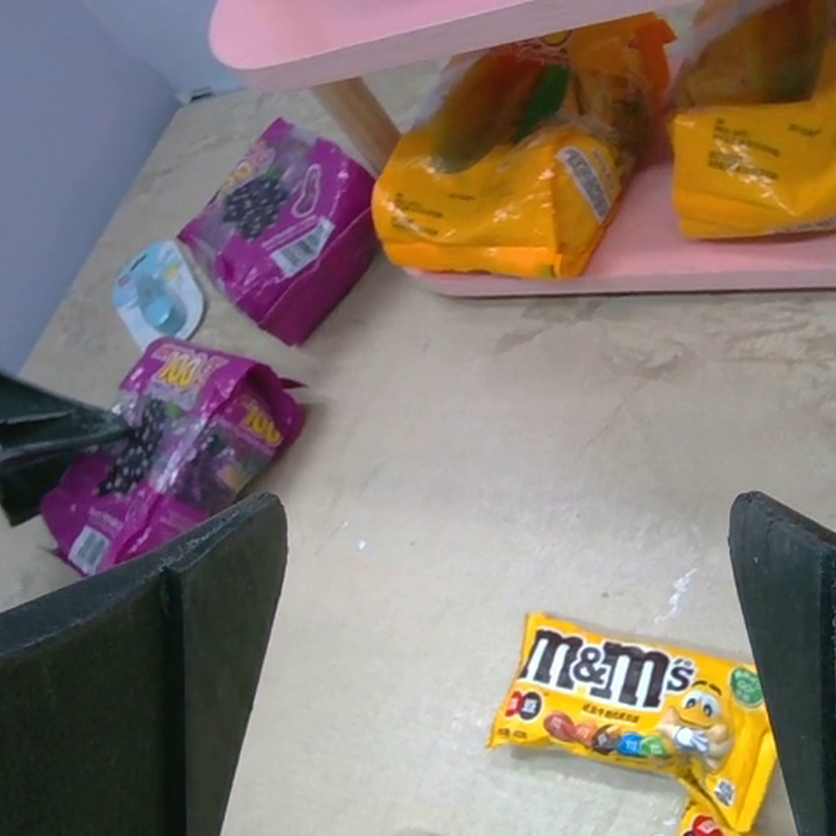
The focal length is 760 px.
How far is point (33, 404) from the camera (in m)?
0.468
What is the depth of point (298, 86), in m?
0.347
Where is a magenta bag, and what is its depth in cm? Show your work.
Position in the image: (277, 239)
Endpoints: (232, 300), (350, 158)
Size in pixels = sqrt((350 - 232)**2 + (300 - 158)**2) = 185 px
Real size ~ 12.3 cm
Depth = focal length * real size / size in pixels = 760 * 12.3 / 185 = 50.5 cm
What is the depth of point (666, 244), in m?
0.404
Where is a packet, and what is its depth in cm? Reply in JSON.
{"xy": [509, 169], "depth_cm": 41.6}
